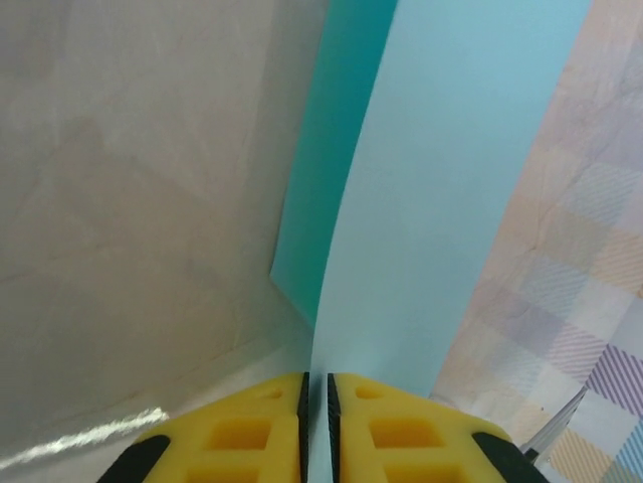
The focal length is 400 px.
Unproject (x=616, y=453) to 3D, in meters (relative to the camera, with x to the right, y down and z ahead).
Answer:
(0.490, 0.343, 0.638)

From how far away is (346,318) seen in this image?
10.7 centimetres

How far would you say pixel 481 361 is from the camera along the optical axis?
0.218 meters

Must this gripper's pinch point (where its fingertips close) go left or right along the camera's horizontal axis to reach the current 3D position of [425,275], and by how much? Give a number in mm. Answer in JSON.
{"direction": "right", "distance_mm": 35}

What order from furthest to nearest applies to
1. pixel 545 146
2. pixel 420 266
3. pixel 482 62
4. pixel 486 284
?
pixel 486 284 > pixel 545 146 > pixel 420 266 > pixel 482 62

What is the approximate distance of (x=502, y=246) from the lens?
0.167 m

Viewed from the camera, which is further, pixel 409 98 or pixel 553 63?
pixel 553 63

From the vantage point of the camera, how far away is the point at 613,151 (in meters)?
0.211

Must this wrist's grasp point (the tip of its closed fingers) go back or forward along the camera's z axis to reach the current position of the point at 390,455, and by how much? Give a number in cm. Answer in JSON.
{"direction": "back", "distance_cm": 3.6}

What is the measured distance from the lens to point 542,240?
19.8cm

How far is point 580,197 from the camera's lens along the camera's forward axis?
20.8 cm

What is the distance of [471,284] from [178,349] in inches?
4.66

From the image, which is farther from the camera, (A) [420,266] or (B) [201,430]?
(A) [420,266]

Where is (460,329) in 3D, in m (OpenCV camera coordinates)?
(0.065, 0.039, 0.176)

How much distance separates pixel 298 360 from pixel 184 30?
3.27 inches

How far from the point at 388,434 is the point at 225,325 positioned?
0.132ft

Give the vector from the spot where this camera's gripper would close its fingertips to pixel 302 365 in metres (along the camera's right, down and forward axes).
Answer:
(-0.004, -0.001, 0.019)

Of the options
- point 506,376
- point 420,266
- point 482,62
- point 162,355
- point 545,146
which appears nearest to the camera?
point 162,355

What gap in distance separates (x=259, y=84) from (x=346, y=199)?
33 mm

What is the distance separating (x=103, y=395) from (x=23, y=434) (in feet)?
0.042

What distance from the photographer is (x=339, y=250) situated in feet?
0.313

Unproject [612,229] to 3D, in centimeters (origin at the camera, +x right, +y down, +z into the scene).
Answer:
(21.8, -1.0, 28.7)

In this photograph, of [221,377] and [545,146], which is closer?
[221,377]

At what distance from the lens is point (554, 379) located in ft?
1.325

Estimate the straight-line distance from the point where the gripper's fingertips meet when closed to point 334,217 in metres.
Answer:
0.041

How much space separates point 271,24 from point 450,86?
52 mm

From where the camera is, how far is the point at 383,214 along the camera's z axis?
0.101 metres
